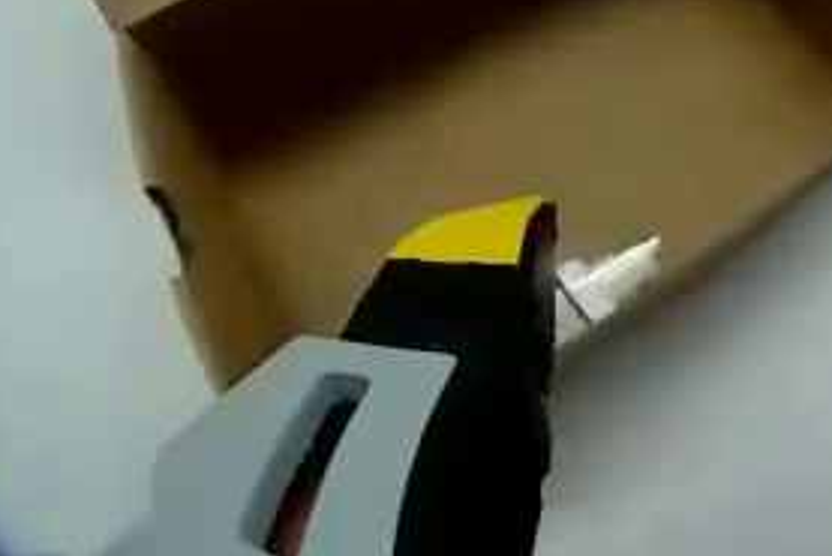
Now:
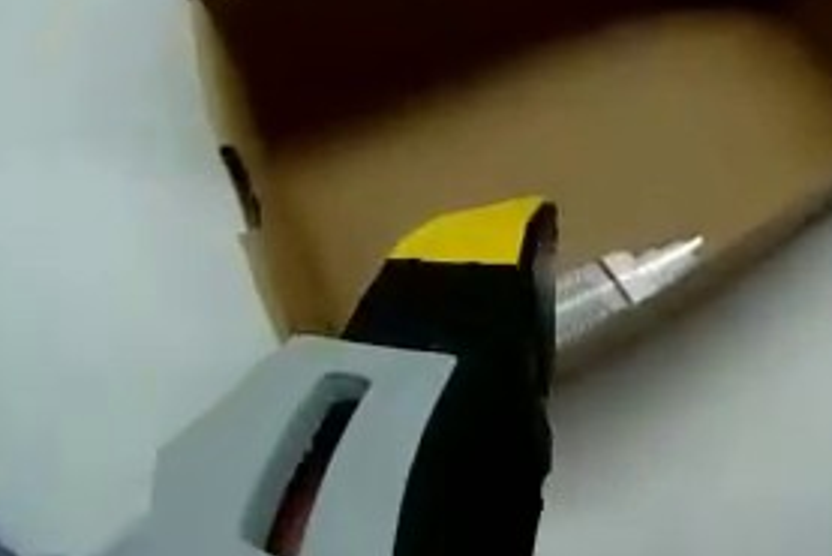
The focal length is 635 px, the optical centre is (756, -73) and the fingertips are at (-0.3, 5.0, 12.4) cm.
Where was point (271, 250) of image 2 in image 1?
[204, 294]
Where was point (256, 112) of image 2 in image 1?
[202, 132]
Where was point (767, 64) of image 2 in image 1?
[741, 29]
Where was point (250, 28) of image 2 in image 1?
[190, 45]
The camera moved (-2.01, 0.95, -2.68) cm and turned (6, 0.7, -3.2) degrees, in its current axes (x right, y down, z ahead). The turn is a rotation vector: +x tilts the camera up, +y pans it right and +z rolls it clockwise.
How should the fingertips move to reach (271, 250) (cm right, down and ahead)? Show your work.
Same point in image 1: (204, 294)
Lens distortion: too large to triangulate
Estimated depth ≈ 13.0 cm
Right of the camera ≈ -14.6 cm
Down from the camera ≈ 9.8 cm
From the fingertips = (right, down, depth) - fingertips = (-14.6, 9.8, 13.0) - (-0.3, 5.0, 12.4) = (-14.3, 4.8, 0.6) cm
Between the fingers? no
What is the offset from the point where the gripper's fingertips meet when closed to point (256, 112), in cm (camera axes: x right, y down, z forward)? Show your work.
Same point in image 1: (202, 132)
Lens distortion: too large to triangulate
Estimated depth ≈ 18.7 cm
Right of the camera ≈ -20.0 cm
Down from the camera ≈ 7.4 cm
From the fingertips = (right, down, depth) - fingertips = (-20.0, 7.4, 18.7) - (-0.3, 5.0, 12.4) = (-19.7, 2.4, 6.3) cm
Between the fingers? no
